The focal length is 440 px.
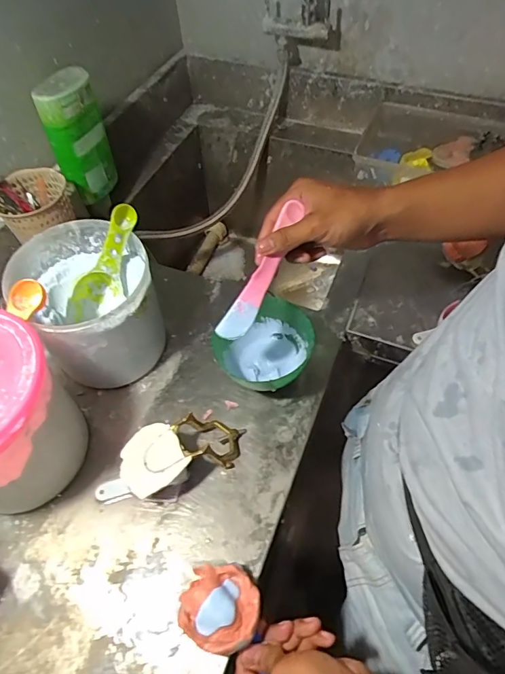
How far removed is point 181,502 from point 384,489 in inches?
9.14

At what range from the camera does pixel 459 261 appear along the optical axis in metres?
0.66

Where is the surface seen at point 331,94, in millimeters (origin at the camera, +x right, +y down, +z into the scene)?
(153, -469, 852)

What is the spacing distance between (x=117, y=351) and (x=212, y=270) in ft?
1.93

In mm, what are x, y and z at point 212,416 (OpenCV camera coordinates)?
(-50, 100, 555)

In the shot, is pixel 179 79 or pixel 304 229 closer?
pixel 304 229

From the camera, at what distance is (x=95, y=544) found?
0.47m

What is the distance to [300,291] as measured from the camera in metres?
1.04

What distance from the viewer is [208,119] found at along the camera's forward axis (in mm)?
929

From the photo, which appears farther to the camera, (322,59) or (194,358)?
(322,59)

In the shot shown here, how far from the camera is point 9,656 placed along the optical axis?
0.42 meters

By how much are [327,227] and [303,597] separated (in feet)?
3.31

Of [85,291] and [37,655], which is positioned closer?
[37,655]

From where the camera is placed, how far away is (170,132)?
889mm

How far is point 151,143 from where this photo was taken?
2.906ft

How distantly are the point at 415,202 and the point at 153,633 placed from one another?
489 mm

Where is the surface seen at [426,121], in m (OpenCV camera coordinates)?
(0.317, -0.392, 0.801)

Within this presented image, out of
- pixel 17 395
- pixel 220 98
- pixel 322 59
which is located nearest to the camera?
pixel 17 395

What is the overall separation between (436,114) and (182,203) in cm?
53.7

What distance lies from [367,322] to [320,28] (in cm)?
53.9

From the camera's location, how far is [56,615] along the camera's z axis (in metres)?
0.44

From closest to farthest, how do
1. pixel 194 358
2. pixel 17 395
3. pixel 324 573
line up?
pixel 17 395
pixel 194 358
pixel 324 573

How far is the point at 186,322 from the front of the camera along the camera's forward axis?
2.137 feet
